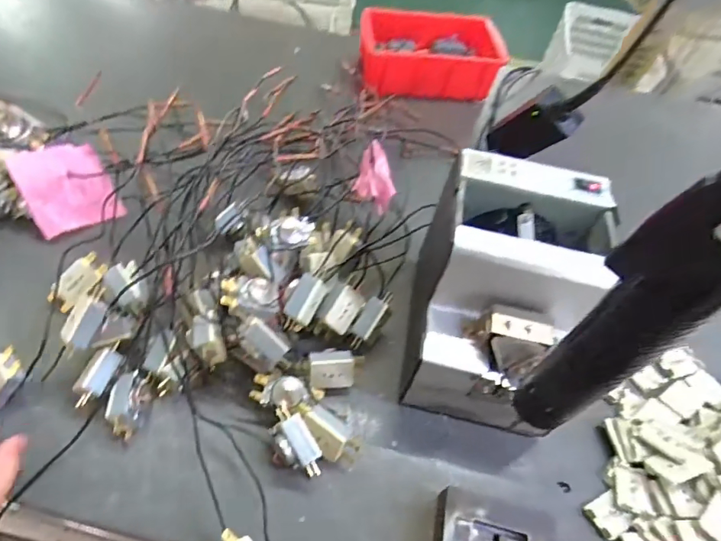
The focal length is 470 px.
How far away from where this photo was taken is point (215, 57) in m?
0.856

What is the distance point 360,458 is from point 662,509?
0.234 metres

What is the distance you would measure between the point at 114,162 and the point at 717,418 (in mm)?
612

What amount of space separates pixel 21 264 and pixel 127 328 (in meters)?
0.172

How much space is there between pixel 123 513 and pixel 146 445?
0.168ft

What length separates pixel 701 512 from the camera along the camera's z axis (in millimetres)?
372

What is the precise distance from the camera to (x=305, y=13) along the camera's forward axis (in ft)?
5.798

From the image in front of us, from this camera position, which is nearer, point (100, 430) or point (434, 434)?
point (100, 430)

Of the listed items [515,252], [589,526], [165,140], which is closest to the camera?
[515,252]

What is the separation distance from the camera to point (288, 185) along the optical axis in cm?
51.4

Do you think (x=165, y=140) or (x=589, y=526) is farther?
(x=165, y=140)

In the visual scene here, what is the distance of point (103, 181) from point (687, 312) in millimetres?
505

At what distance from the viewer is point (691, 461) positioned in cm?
38.8

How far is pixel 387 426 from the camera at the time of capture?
40.1 centimetres

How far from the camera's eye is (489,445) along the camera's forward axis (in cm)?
40.9

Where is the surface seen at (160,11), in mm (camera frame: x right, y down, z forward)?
(-784, -1005, 1841)

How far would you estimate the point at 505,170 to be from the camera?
409 mm

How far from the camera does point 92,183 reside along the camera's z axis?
0.479 metres

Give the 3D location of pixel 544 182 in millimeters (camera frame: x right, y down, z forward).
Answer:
(146, -69, 406)

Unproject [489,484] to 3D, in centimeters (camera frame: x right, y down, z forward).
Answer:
(10.2, 17.4, 38.1)

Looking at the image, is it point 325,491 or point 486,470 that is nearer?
point 325,491

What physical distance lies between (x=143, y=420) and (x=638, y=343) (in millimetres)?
342

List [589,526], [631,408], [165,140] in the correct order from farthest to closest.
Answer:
[165,140] → [631,408] → [589,526]
